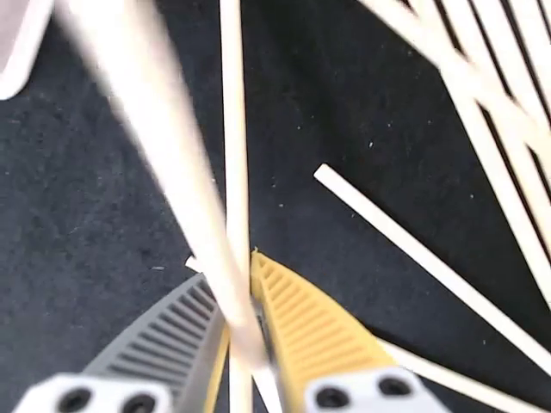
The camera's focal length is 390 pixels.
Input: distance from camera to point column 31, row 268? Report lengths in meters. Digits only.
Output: 0.170
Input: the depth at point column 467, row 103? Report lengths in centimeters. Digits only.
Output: 12.5
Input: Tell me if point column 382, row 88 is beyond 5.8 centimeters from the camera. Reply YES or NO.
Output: YES
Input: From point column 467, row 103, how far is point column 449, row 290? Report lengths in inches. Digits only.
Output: 2.6
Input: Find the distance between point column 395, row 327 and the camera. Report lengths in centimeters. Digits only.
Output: 14.9
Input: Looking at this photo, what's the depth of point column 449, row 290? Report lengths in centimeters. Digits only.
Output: 14.3
